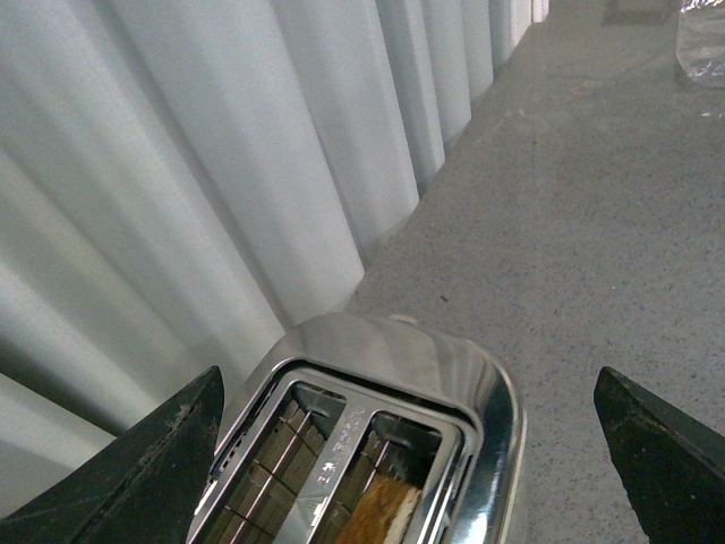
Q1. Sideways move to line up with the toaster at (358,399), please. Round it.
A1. 0.01 meters left

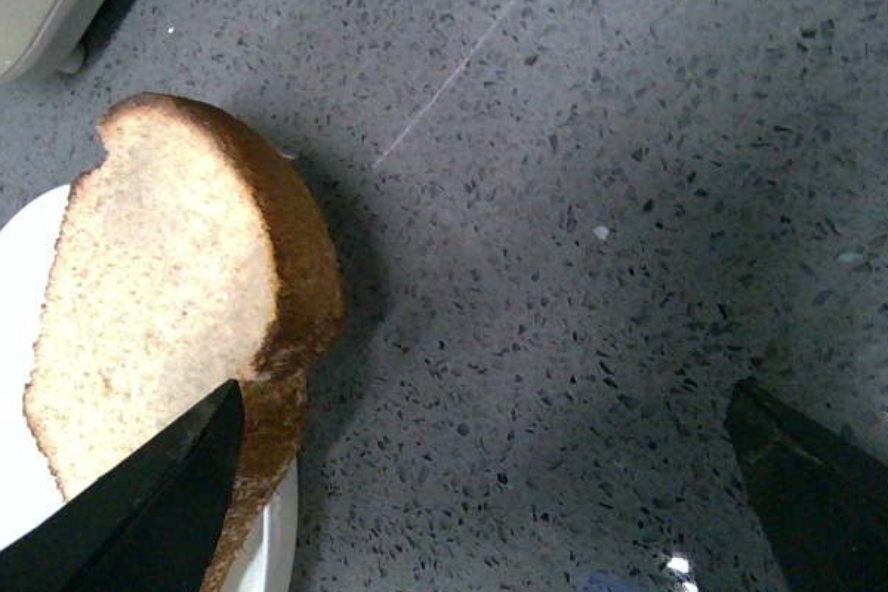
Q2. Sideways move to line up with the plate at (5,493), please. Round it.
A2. 0.16 meters left

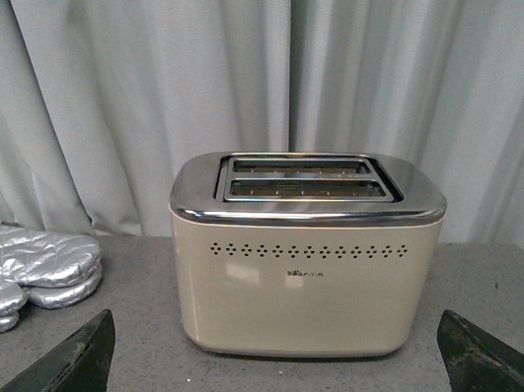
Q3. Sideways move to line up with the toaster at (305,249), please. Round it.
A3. 0.05 meters right

